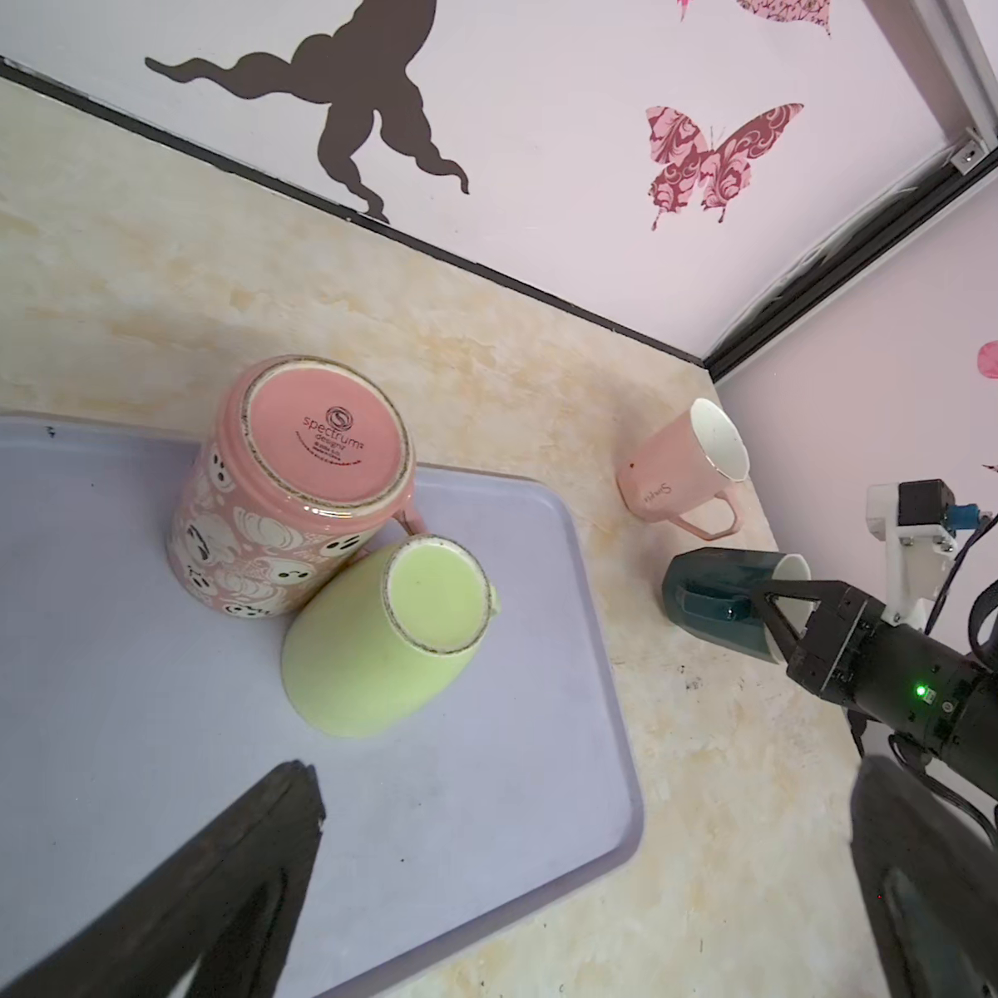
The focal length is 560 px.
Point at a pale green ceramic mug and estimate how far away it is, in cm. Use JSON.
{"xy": [384, 639], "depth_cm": 24.5}
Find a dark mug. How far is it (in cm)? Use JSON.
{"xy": [712, 576], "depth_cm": 48.1}
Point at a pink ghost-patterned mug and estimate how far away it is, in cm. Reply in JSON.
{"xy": [301, 480], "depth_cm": 23.0}
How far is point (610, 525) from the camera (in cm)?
54.2
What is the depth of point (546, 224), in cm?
61.6
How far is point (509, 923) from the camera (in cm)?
30.8
